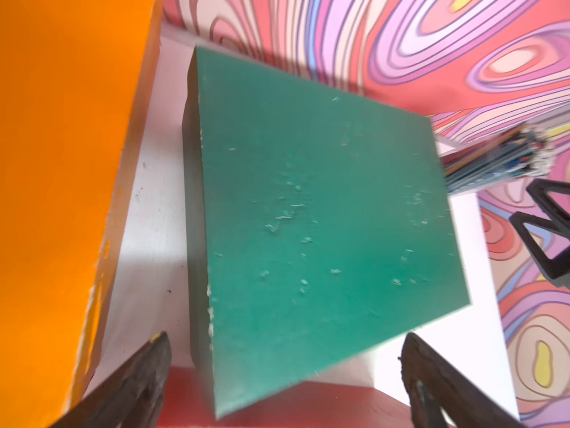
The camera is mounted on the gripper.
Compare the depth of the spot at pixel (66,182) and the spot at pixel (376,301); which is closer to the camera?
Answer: The spot at pixel (66,182)
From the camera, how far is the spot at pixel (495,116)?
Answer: 0.569 meters
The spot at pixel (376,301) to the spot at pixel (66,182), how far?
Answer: 0.252 meters
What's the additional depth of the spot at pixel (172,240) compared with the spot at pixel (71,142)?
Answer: 0.124 meters
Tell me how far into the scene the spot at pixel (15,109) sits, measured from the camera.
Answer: 0.126 meters
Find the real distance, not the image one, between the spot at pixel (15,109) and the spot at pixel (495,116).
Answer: 0.796 meters
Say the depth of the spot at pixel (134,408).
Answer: 0.079 meters
